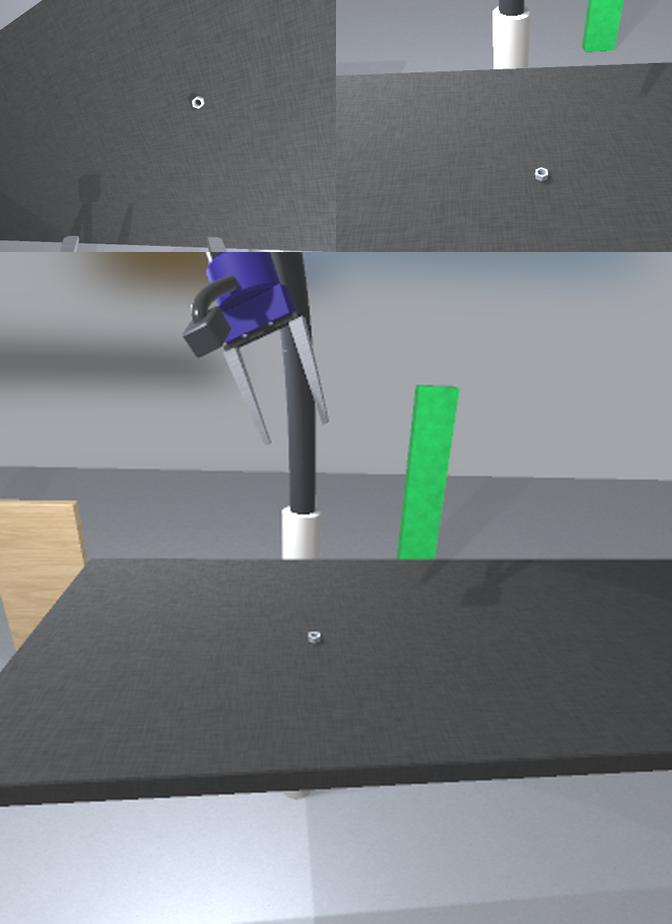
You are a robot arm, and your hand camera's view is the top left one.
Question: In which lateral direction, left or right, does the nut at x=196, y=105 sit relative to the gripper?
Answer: right

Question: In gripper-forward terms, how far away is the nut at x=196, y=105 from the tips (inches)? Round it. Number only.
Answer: 10

